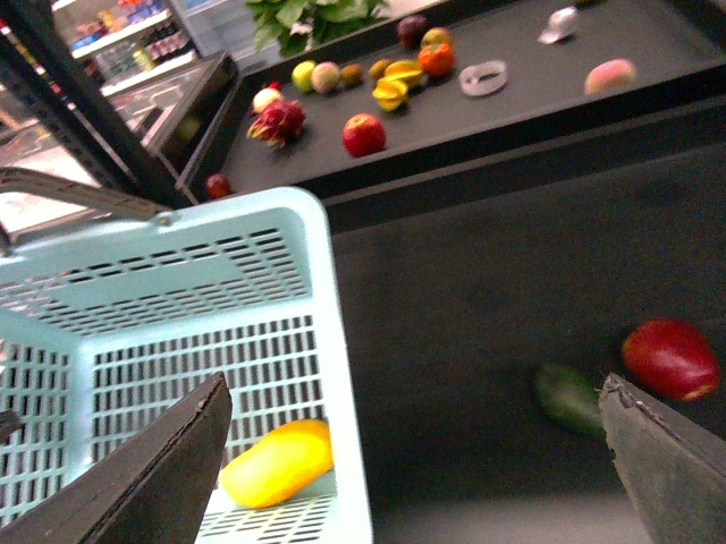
closer to viewer the spot at pixel column 646, row 282 vs the spot at pixel column 360, row 103	the spot at pixel column 646, row 282
range to the spot at pixel column 175, row 125	116 centimetres
far object the spot at pixel column 244, row 466 vs the spot at pixel column 422, row 337	the spot at pixel column 422, row 337
distance camera to the spot at pixel column 227, row 167	118 centimetres
range the spot at pixel column 422, row 337 to the spot at pixel column 227, row 167	79 centimetres
the spot at pixel column 640, row 456 distance to camera	8 centimetres
direct distance the spot at pixel column 360, row 103–the spot at pixel column 244, row 466	96 centimetres
